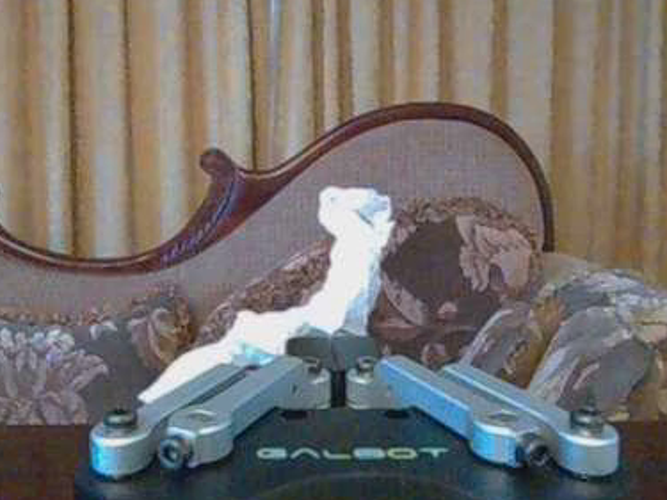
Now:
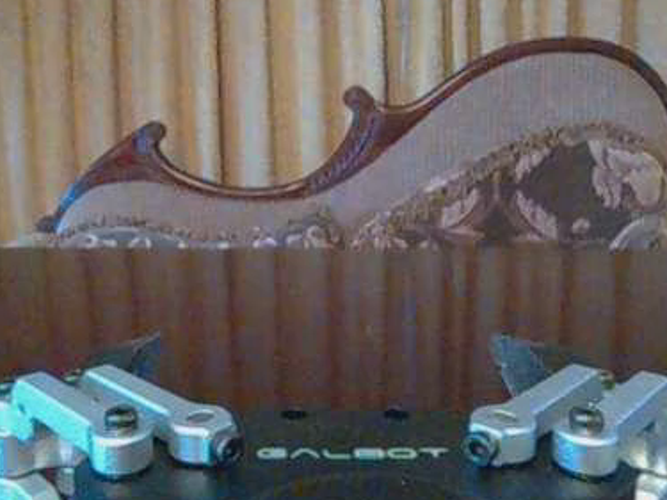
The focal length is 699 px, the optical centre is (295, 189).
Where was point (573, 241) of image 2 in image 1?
[439, 327]
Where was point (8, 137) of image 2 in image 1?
out of view
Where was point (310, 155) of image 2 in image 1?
[170, 224]
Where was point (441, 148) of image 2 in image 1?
[305, 219]
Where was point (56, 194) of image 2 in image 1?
out of view
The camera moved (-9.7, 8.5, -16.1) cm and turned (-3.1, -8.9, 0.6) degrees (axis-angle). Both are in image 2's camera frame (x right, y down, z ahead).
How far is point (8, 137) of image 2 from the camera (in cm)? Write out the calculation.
In image 1: out of view, so can't triangulate
Depth ≈ 253.8 cm
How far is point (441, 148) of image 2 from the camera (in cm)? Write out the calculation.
In image 1: (305, 219)
Lens distortion: small
Without the rotation = (305, 219) rotated by (3.1, 8.9, -0.6) degrees = (415, 181)
Disparity in y = 181 - 148 = 33 px
Pixels from centre = 181 - 189 = -8 px
Depth = (focal length · move down - pixels from centre · move ahead) / disparity = (699 · 8.5 - (-8) · (-16.1)) / 33 = (5941.5 - 128.8) / 33 = 5812.7 / 33 = 176.1 cm
